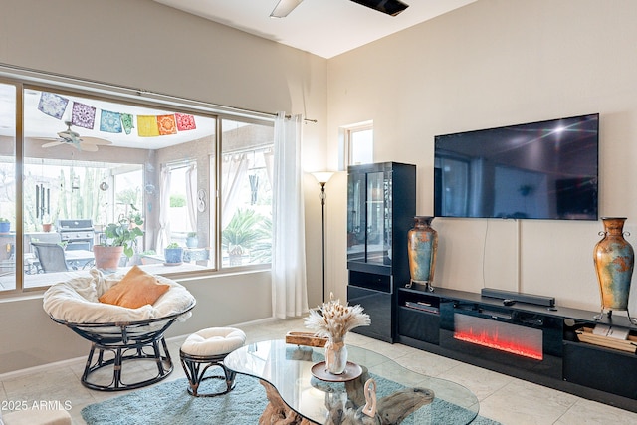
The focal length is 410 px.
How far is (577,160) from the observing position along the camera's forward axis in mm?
3107

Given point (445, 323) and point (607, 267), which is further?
point (445, 323)

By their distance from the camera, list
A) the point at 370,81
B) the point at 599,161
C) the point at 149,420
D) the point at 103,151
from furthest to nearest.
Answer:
the point at 370,81 > the point at 103,151 > the point at 599,161 > the point at 149,420

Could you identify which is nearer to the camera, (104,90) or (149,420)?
(149,420)

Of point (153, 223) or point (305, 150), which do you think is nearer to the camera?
point (153, 223)

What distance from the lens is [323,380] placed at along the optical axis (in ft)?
7.00

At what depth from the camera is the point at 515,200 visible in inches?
136

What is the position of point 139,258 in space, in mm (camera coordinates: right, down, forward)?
(-1745, 447, 4000)

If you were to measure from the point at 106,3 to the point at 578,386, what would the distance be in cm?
481

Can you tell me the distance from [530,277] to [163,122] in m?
3.72

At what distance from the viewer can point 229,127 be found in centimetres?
457

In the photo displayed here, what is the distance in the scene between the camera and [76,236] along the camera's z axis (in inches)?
142

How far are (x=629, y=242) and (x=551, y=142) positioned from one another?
91 cm

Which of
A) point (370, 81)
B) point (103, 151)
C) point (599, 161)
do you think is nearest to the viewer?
point (599, 161)

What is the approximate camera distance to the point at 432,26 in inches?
165

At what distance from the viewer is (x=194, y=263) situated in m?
4.34

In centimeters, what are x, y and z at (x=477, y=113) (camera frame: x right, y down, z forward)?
(149, -93, 385)

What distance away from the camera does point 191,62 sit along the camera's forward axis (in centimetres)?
409

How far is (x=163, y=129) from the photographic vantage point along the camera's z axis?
4.12 m

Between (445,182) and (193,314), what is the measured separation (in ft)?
9.25

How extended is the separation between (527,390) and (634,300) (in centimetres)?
101

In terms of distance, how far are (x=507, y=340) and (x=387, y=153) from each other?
2.28 meters

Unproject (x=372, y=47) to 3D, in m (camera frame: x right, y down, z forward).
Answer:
(0.64, -1.94, 4.80)
